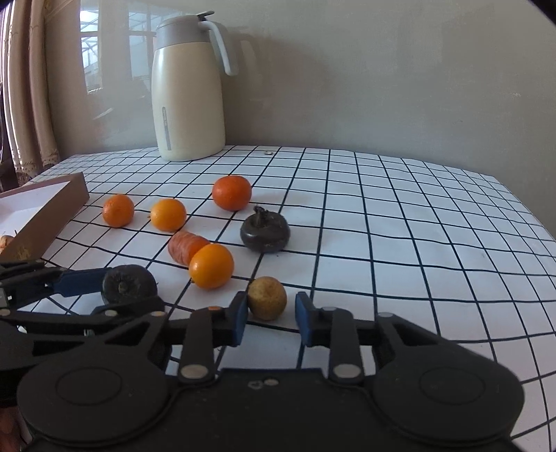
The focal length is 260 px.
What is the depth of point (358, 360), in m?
0.062
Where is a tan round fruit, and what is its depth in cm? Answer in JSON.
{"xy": [267, 298], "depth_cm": 13.8}
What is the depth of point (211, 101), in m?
0.400
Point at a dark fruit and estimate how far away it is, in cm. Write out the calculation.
Location: (265, 233)
Opposite edges: (243, 223), (288, 239)
Size in the image = √((288 - 243)² + (239 - 223)²) = 48 px
Physical size ≈ 4.2 cm
Depth = focal length × physical size / size in the image = 260 × 4.2 / 48 = 22.8 cm
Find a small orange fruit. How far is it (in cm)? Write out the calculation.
Location: (211, 266)
Opposite edges: (193, 282), (229, 251)
Size in the image = √((229 - 193)² + (282 - 251)²) = 48 px
Physical size ≈ 3.5 cm
Depth = focal length × physical size / size in the image = 260 × 3.5 / 48 = 19.0 cm
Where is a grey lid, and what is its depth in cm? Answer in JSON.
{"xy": [182, 29], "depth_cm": 31.0}
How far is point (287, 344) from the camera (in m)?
0.153
